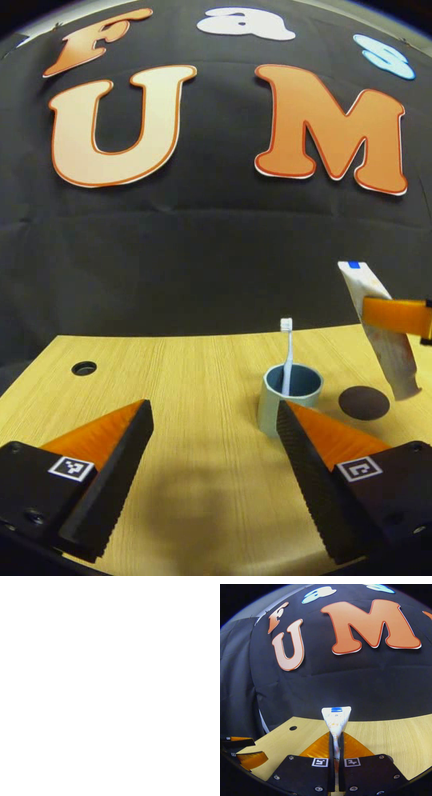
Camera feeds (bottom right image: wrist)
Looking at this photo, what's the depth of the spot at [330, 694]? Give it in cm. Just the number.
49.0
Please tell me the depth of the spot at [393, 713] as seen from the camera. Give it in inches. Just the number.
14.6
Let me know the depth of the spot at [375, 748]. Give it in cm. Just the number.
26.2
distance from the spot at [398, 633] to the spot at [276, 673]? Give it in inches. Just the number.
30.7
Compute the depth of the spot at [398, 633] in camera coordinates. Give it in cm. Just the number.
21.4
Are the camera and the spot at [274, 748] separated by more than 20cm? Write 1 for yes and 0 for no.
1
